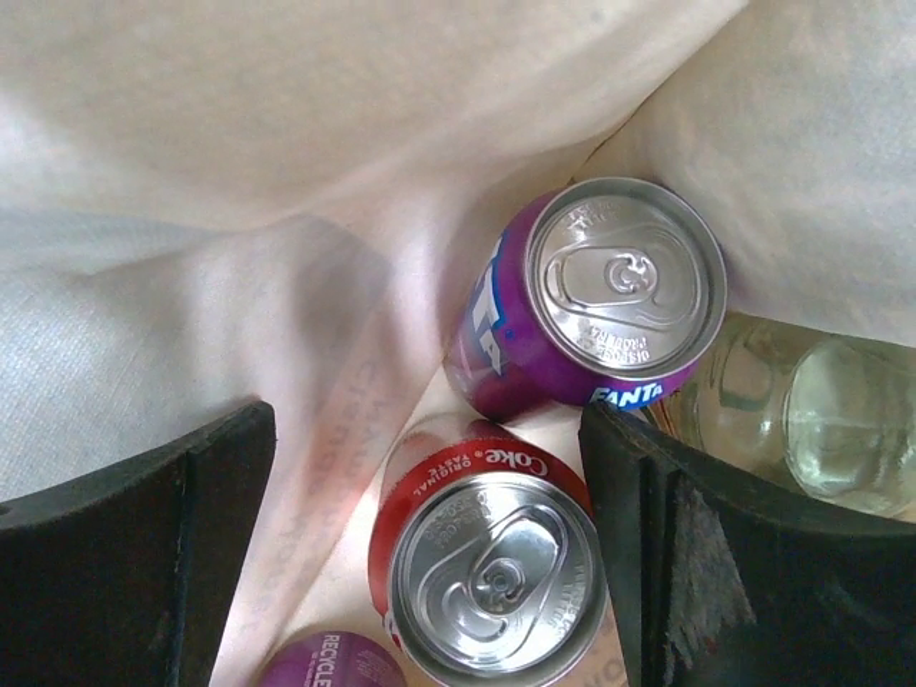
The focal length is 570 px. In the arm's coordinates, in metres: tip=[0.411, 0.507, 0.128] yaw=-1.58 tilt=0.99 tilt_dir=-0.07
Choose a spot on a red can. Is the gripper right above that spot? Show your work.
Red can: at (488, 587)
Spot straight below the gripper: (412, 410)
Offset right in the image ≈ 0.014 m
Offset up in the image ≈ -0.042 m
Image right, in the arm's axes = (cos(yaw), sin(yaw)) = (cos(-1.58), sin(-1.58)) = (-0.009, -1.000)
Image up, in the arm's axes = (-sin(yaw), cos(yaw)) = (1.000, -0.009)
Move = offset right * image right + offset up * image up = 0.014 * (-0.009, -1.000) + (-0.042) * (1.000, -0.009) = (-0.042, -0.014) m
Target = tip + move = (0.411, 0.507) + (-0.042, -0.014) = (0.369, 0.493) m
Length of the move = sqrt((-0.042)^2 + (-0.014)^2) = 0.044 m
Lined up (within 0.02 m)? 0.044 >= 0.02, so no
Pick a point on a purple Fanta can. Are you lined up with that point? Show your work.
Purple Fanta can: at (598, 296)
Spot straight below the gripper: (412, 410)
Offset right in the image ≈ 0.039 m
Offset up in the image ≈ 0.027 m
Image right, in the arm's axes = (cos(yaw), sin(yaw)) = (cos(-1.58), sin(-1.58)) = (-0.009, -1.000)
Image up, in the arm's axes = (-sin(yaw), cos(yaw)) = (1.000, -0.009)
Move = offset right * image right + offset up * image up = 0.039 * (-0.009, -1.000) + 0.027 * (1.000, -0.009) = (0.027, -0.039) m
Target = tip + move = (0.411, 0.507) + (0.027, -0.039) = (0.438, 0.468) m
Length of the move = sqrt(0.027^2 + (-0.039)^2) = 0.047 m
Lined up (within 0.02 m)? 0.047 >= 0.02, so no
